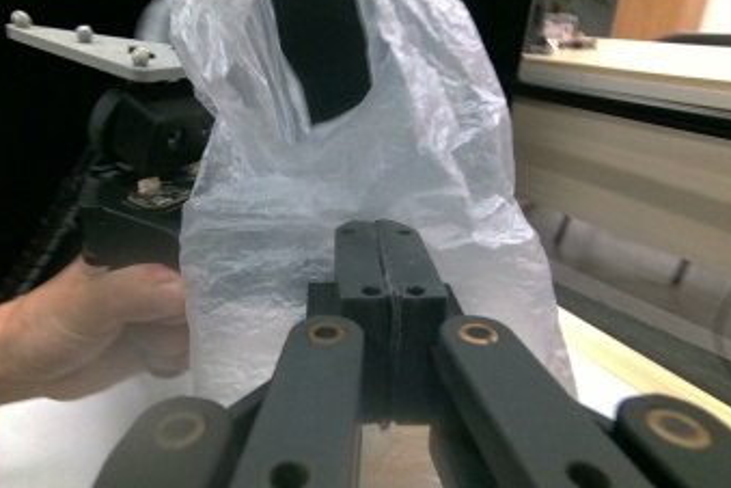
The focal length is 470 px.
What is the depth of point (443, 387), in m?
0.07
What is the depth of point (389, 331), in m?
0.08
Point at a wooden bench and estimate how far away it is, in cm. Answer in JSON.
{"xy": [652, 72], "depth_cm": 128.8}
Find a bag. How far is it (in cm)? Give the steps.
Position in the image: (361, 154)
Endpoints: (195, 192), (513, 174)
Span in the image = sqrt((513 - 195)^2 + (192 - 174)^2) = 319 px
Actual span ≈ 10.2 cm
Depth = focal length * actual span / span in the image = 470 * 10.2 / 319 = 15.0 cm
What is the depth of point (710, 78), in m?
1.19
